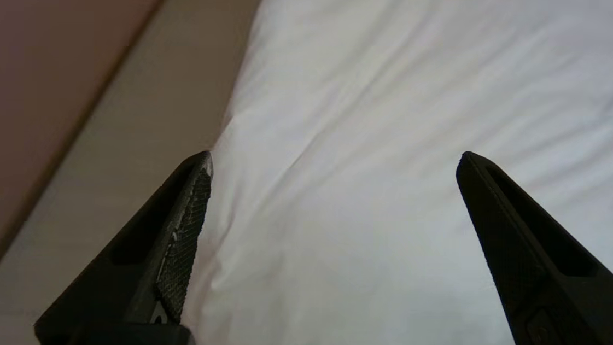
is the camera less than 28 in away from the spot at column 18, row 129 No.
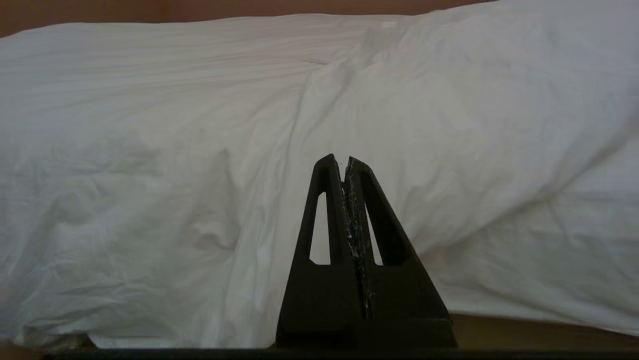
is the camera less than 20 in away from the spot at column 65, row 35 No.
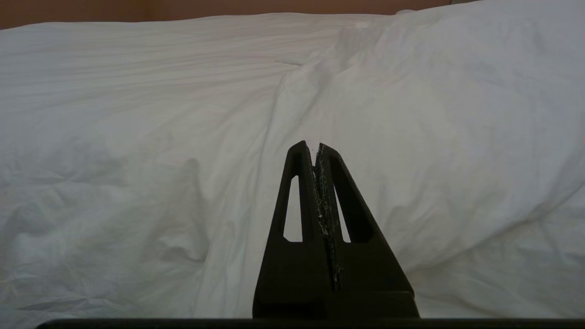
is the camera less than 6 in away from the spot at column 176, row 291 No.
